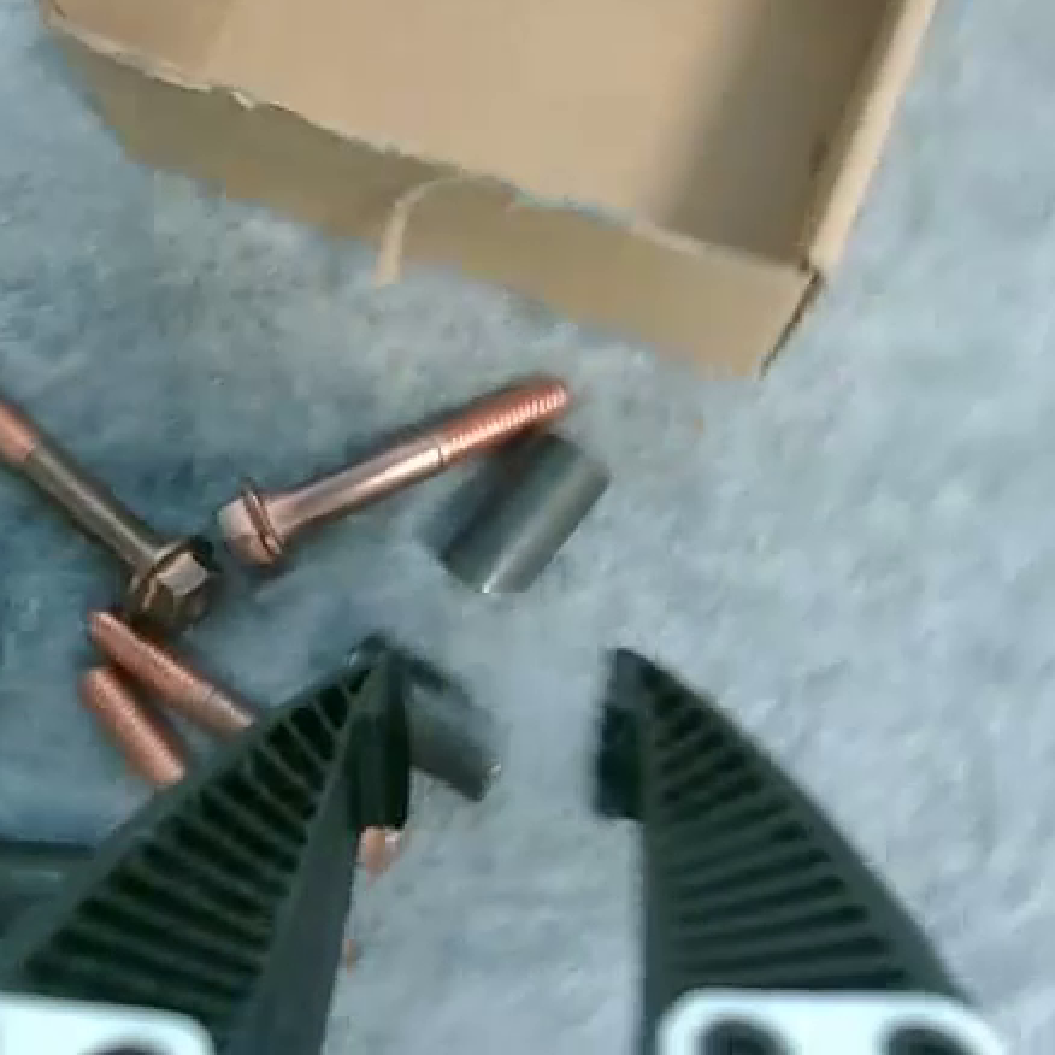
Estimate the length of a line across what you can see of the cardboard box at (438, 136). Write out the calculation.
Real size ~ 15.2 cm
Endpoints: (121, 136), (882, 136)
Size in the image = 882 - 121 = 761 px
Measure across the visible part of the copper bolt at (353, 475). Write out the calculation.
Real size ~ 7.1 cm
Endpoints: (228, 541), (539, 378)
Size in the image = sqrt((539 - 228)**2 + (541 - 378)**2) = 351 px
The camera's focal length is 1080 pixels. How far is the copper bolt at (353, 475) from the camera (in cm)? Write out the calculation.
Depth = focal length * real size / size in the image = 1080 * 7.1 / 351 = 21.8 cm
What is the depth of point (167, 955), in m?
0.083
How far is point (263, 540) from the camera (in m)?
0.209
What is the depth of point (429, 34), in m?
0.250
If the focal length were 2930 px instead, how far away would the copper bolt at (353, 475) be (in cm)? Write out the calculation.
Depth = focal length * real size / size in the image = 2930 * 7.1 / 351 = 59.3 cm
